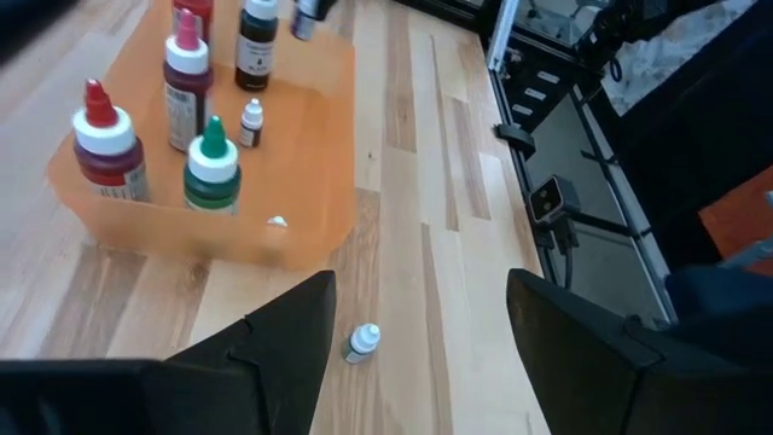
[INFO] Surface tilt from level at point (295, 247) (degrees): 85
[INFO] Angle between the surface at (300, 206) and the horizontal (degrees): 1
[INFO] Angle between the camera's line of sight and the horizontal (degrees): 48
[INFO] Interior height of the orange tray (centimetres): 6.4
